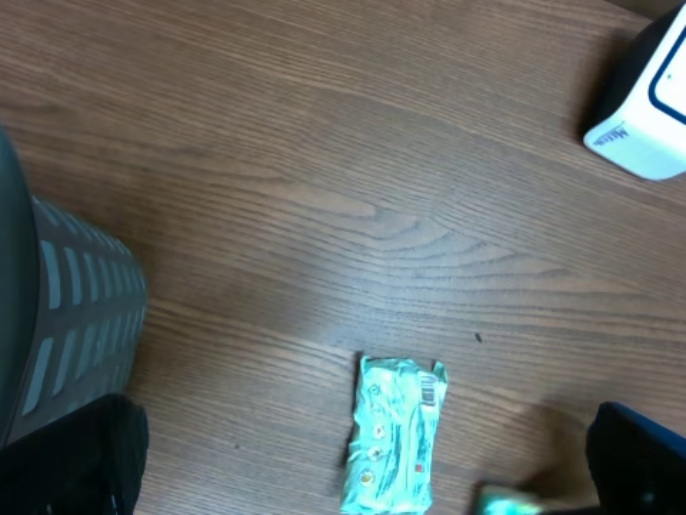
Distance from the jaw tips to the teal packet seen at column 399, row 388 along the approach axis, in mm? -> 217
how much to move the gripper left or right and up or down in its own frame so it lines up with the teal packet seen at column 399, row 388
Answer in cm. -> right: 3.0, down: 18.4
